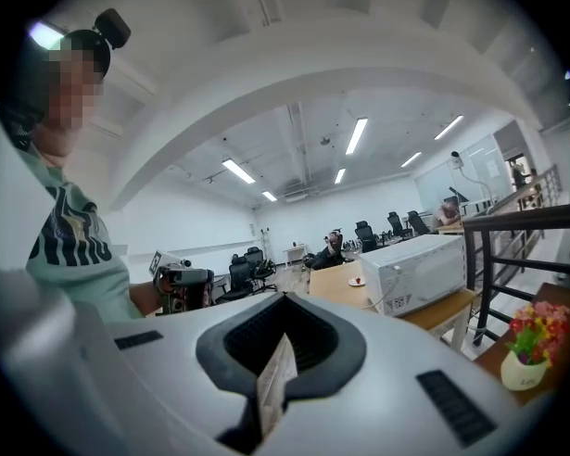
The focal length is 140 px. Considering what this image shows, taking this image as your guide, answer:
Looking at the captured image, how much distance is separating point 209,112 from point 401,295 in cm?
147.6

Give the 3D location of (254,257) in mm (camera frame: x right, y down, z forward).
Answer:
(-803, 767, 3583)

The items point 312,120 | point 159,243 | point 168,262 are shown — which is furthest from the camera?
point 312,120

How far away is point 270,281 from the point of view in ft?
13.681

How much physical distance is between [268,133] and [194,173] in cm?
192.5

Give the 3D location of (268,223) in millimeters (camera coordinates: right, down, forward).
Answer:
(-727, -182, 6043)

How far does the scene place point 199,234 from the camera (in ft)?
10.456

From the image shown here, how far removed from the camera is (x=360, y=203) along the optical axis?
17.435ft

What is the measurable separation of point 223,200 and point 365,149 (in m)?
5.402

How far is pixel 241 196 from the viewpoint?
5.134 m

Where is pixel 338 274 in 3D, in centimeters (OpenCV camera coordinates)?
(50.4, 44.2, 123.0)

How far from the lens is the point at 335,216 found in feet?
18.041

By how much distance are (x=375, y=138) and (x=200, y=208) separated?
577.4 centimetres

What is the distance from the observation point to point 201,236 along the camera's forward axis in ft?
10.604

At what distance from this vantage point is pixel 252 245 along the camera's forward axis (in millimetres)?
5864

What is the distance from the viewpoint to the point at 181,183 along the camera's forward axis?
9.183 feet

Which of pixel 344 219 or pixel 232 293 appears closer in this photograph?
pixel 232 293

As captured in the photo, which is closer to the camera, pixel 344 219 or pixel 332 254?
pixel 332 254

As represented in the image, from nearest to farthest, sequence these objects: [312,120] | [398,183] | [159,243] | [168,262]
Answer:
[168,262], [159,243], [312,120], [398,183]

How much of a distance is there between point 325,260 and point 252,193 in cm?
392.7

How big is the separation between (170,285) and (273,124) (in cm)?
312.4

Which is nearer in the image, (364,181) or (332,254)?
(332,254)

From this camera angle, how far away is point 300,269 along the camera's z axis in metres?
4.890
